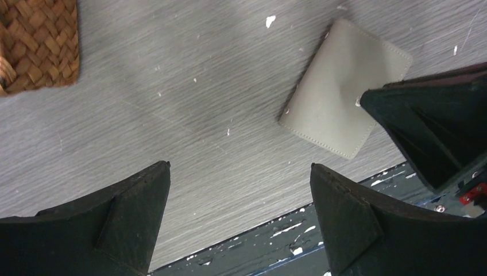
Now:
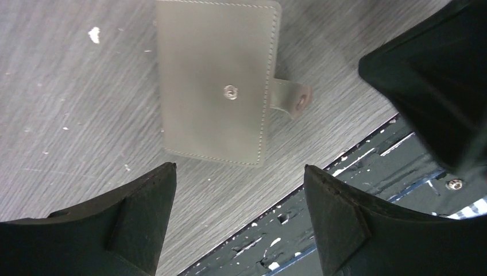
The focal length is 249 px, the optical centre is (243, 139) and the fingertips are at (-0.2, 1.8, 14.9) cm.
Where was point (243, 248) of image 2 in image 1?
[281, 230]
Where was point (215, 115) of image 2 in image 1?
[339, 113]
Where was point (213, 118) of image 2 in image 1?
[336, 114]
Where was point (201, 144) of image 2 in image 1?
[317, 130]
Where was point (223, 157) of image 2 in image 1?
[327, 144]
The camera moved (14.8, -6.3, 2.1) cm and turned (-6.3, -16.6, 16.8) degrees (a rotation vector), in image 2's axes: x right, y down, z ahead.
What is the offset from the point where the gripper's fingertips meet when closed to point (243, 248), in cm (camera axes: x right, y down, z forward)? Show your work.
Same point in image 1: (281, 230)
Lens distortion: small
Corrected for the turn = (281, 230) rotated by (6.3, 16.6, -16.8) degrees = (381, 181)
Parallax in x = 381 - 243 = 138 px
Pixels from centre = 381 - 243 = 138 px
Depth = (focal length × move right - pixels from centre × move ahead) / parallax = (249 × 14.8 - 138 × 2.1) / 138 = (3685.2 - 289.8) / 138 = 3395.4 / 138 = 24.6 cm
Right of the camera = (x - centre x) × depth / focal length = (243 - 243) × 24.6 / 249 = 0.0 cm
Down from the camera = (y - centre y) × depth / focal length = (248 - 139) × 24.6 / 249 = 10.8 cm
Offset = (right, down, depth) - fingertips = (0.0, 10.8, 24.6) - (-0.2, 1.8, 14.9) = (0.2, 9.0, 9.7) cm
Would closing now pinch that exact spot? no
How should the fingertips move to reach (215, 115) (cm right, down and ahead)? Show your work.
Same point in image 1: (339, 113)
Lens distortion: small
Corrected for the turn = (339, 113) rotated by (6.3, 16.6, -16.8) degrees = (419, 34)
Parallax in x = 419 - 215 = 204 px
Pixels from centre = 419 - 243 = 176 px
Depth = (focal length × move right - pixels from centre × move ahead) / parallax = (249 × 14.8 - 176 × 2.1) / 204 = (3685.2 - 369.6) / 204 = 3315.6 / 204 = 16.3 cm
Right of the camera = (x - centre x) × depth / focal length = (215 - 243) × 16.3 / 249 = -1.8 cm
Down from the camera = (y - centre y) × depth / focal length = (115 - 139) × 16.3 / 249 = -1.6 cm
Offset = (right, down, depth) - fingertips = (-1.8, -1.6, 16.3) - (-0.2, 1.8, 14.9) = (-1.6, -3.4, 1.4) cm
Would closing now pinch that exact spot? no
